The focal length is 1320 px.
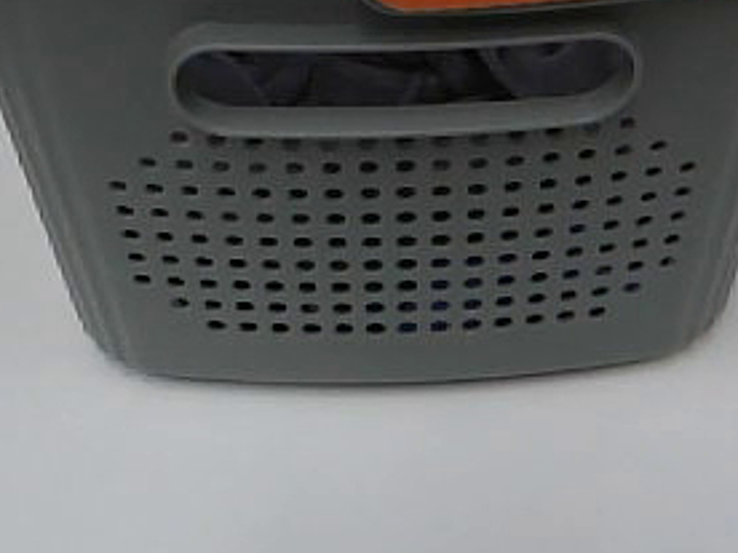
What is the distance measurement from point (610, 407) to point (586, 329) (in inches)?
1.29

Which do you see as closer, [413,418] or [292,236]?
[292,236]

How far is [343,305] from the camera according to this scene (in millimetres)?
416

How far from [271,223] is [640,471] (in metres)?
0.15

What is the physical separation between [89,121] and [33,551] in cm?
14.2

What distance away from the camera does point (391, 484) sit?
42.8 cm

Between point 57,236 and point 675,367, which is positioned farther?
point 675,367

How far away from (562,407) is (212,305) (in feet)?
0.41

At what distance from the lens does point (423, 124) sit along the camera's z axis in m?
0.35

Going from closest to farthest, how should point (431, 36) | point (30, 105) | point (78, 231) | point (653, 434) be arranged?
point (431, 36), point (30, 105), point (78, 231), point (653, 434)

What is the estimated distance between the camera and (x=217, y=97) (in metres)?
0.38

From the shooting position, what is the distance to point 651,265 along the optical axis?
411 millimetres

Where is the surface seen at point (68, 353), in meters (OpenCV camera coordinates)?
(-0.106, 0.028, 0.471)

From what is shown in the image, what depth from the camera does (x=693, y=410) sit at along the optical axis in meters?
0.44

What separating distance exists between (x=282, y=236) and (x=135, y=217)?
0.04 m

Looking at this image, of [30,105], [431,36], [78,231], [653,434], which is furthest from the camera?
[653,434]

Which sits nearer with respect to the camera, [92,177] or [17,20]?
[17,20]

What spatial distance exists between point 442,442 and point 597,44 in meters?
0.15

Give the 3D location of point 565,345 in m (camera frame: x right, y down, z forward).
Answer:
(0.065, 0.023, 0.436)

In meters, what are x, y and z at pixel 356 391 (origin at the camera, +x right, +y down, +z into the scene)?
(-0.004, 0.040, 0.455)

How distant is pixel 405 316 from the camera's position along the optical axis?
41.8 centimetres

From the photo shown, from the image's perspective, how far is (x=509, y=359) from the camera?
0.44 metres

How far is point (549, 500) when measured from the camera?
1.383ft
